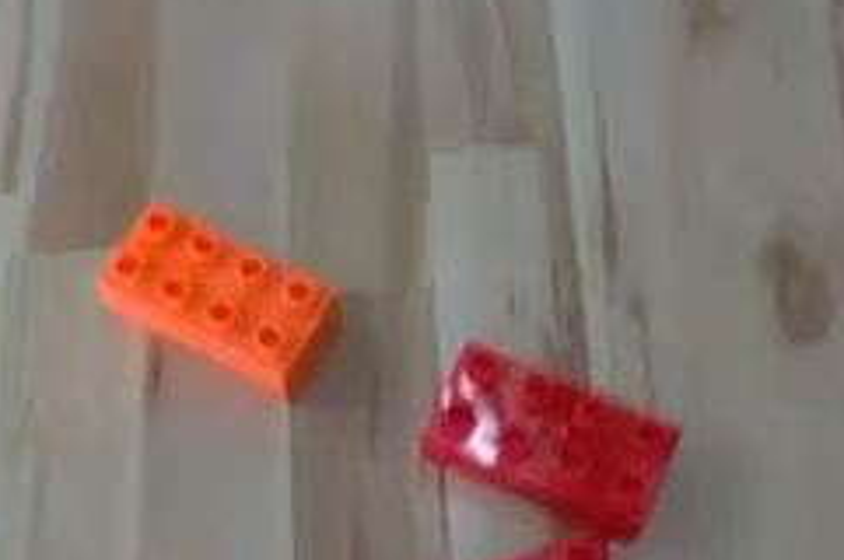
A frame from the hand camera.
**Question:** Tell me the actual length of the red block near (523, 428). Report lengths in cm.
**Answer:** It measures roughly 6cm.

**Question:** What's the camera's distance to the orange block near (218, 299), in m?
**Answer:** 0.32m.

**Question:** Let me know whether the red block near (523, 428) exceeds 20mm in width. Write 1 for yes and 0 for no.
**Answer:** 1

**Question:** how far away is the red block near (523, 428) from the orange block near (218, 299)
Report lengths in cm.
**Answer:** ~9cm

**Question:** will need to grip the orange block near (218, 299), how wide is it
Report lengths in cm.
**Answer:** Roughly 3cm.

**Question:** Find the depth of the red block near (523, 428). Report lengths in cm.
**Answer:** The camera is 31cm from the red block near (523, 428).

